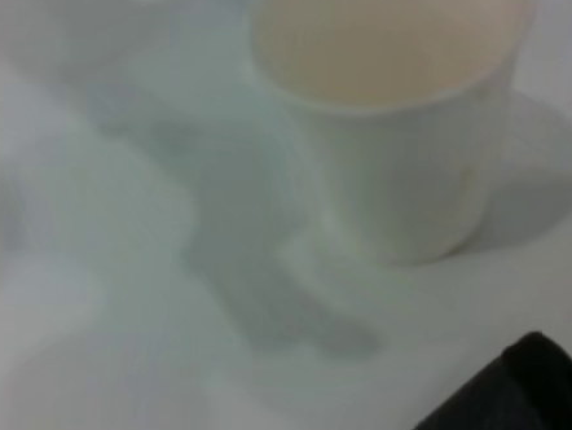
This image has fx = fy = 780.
How far away does the spot at 425,240 sit from the point where this was shot (m)? A rough figure will do. Answer: The depth is 0.25 m.
The spot at 457,196 or the spot at 14,279, which one's closer? Answer: the spot at 457,196
Need to know how much deeper the spot at 231,74 is than the spot at 284,248. (Unit: m) A rough figure will do. Answer: My estimate is 0.06 m.
The spot at 197,188 — depth (m)? A rough figure will do. Answer: 0.30 m or so.
What's the distance to the spot at 246,109 from the camera position (m)? A rough figure will do. Answer: Roughly 0.32 m.
Could you work out the distance between the spot at 284,248 and the spot at 14,279 (m)? A rough figure will do. Answer: About 0.10 m apart.
